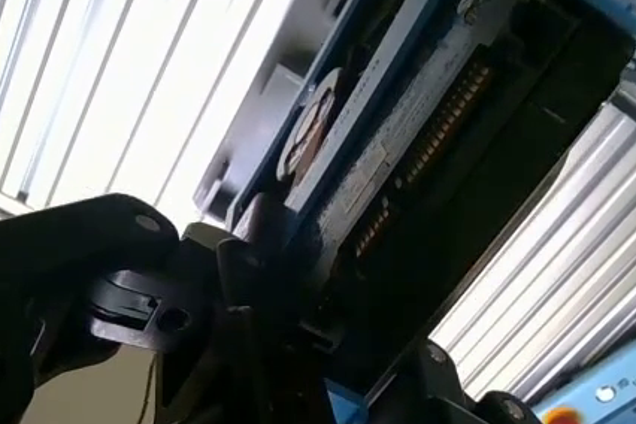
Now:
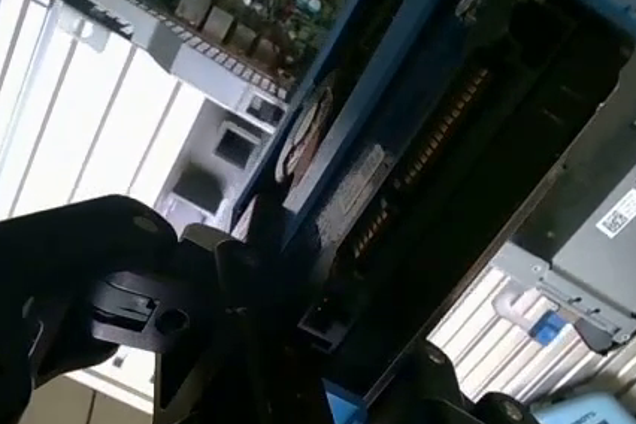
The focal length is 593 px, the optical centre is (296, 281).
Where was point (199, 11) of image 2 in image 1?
out of view
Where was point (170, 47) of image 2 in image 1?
out of view
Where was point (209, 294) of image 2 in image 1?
on the gripper
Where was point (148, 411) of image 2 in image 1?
hidden
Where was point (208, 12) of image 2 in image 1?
out of view
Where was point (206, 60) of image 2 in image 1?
out of view
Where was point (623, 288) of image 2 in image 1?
out of view
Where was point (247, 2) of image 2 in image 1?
out of view
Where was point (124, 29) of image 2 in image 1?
out of view
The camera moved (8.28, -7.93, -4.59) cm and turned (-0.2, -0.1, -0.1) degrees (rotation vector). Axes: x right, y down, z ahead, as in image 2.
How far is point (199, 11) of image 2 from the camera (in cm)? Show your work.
Same point in image 1: out of view, so can't triangulate
Estimated depth ≈ 36.9 cm
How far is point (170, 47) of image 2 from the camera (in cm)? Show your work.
Same point in image 1: out of view, so can't triangulate
Estimated depth ≈ 27.4 cm
